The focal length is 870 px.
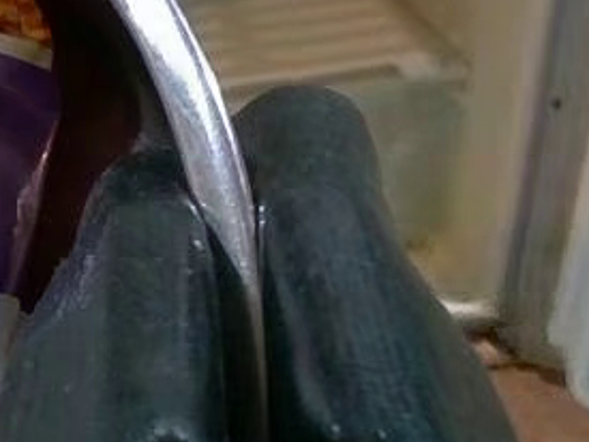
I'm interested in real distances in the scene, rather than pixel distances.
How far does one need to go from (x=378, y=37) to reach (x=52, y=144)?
2.274 ft

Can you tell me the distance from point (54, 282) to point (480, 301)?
2.585 ft

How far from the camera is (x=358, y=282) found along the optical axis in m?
0.07

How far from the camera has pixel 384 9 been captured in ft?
2.68

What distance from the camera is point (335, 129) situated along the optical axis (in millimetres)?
84

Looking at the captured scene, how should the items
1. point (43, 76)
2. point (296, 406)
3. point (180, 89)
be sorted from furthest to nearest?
1. point (43, 76)
2. point (180, 89)
3. point (296, 406)

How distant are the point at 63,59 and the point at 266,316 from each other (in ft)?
0.20

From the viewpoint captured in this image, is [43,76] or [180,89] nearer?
[180,89]

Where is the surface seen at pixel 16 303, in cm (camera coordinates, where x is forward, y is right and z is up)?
(10.2, -3.3, -1.0)

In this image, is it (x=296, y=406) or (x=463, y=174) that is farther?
(x=463, y=174)

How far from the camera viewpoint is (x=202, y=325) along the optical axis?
6.4cm

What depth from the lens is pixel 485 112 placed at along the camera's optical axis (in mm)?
746

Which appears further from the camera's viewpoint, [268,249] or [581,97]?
[581,97]

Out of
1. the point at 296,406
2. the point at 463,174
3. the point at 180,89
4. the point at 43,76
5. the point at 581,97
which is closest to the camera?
the point at 296,406

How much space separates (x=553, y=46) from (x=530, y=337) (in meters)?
0.29

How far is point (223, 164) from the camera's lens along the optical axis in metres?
0.08

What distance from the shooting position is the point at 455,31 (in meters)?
0.76

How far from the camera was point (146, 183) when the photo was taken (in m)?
0.08

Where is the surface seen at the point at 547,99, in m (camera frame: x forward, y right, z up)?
(0.649, 0.178, 0.088)

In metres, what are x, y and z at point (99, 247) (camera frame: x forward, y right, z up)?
(0.072, -0.016, -0.002)

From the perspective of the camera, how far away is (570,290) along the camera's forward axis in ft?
2.32

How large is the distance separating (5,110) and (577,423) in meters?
0.78
